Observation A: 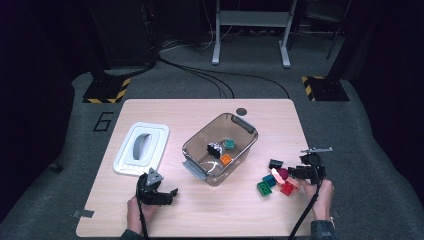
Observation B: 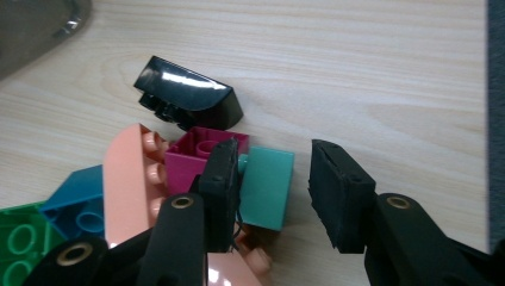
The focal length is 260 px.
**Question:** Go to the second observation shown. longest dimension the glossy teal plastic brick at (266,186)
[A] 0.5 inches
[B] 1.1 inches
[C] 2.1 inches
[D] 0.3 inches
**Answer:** B

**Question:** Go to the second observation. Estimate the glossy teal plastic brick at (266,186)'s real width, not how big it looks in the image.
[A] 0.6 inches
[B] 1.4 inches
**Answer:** A

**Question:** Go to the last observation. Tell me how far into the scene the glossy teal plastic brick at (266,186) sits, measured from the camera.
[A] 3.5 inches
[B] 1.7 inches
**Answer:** A

